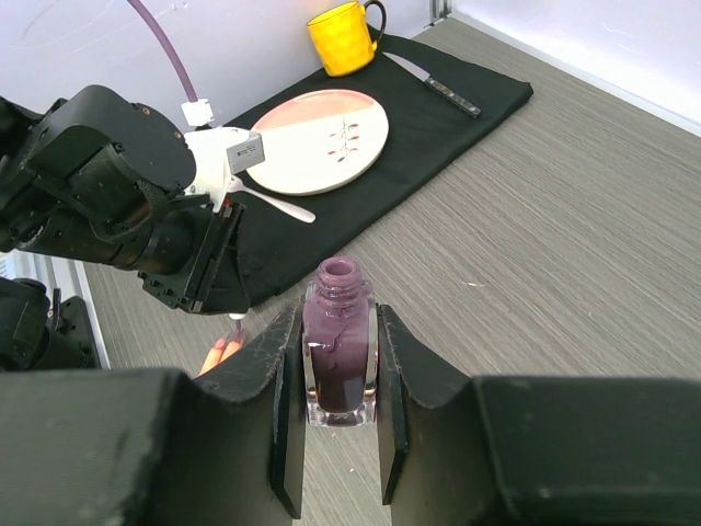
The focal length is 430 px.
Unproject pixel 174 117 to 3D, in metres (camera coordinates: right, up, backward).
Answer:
(-0.274, 0.223, -0.658)

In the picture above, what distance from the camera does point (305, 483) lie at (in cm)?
37.1

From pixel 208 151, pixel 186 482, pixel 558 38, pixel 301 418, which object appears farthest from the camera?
pixel 558 38

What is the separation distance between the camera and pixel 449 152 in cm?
53.6

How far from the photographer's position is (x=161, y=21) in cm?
57.4

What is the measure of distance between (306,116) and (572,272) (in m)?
0.421

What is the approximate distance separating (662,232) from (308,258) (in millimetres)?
370

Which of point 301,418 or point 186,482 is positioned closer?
point 186,482

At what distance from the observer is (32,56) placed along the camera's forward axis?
52.5 cm

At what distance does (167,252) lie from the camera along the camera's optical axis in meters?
0.324

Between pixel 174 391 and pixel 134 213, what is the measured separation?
0.252 metres

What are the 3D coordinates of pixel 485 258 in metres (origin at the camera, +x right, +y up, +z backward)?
(0.142, 0.005, -0.457)

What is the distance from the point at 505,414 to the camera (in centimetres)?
3.6

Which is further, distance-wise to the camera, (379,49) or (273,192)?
(379,49)

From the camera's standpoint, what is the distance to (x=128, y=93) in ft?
1.986

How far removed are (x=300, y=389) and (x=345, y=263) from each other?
0.036 meters

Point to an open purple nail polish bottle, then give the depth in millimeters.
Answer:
(338, 345), 114 millimeters

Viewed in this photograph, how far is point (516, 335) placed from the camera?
0.404 m
